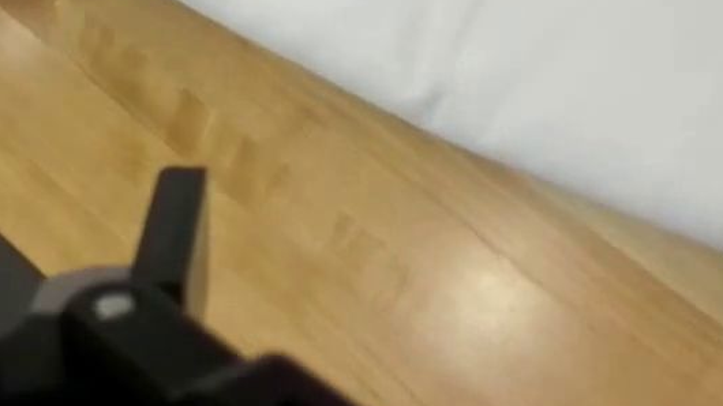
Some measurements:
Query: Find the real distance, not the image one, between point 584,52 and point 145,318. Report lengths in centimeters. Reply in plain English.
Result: Between point 584,52 and point 145,318, the distance is 22.1cm.
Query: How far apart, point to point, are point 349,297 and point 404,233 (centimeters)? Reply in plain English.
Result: The straight-line distance between point 349,297 and point 404,233 is 3.7cm.
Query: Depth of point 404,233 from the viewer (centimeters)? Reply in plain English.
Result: In camera coordinates, point 404,233 has a depth of 37.1cm.
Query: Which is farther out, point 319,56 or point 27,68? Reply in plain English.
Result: Comparing point 319,56 with point 27,68, the object at greater depth is point 27,68.
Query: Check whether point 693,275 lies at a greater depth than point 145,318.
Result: Yes.
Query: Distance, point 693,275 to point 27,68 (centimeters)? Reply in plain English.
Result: A string stretched from point 693,275 to point 27,68 would measure 28.3cm.
